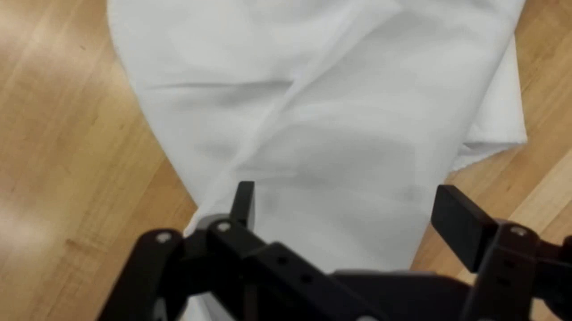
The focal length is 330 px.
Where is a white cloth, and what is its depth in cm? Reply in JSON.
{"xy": [330, 125], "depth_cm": 16.7}
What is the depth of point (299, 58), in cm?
17.0
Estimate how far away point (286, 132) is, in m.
0.17
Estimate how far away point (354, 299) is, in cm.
7.3
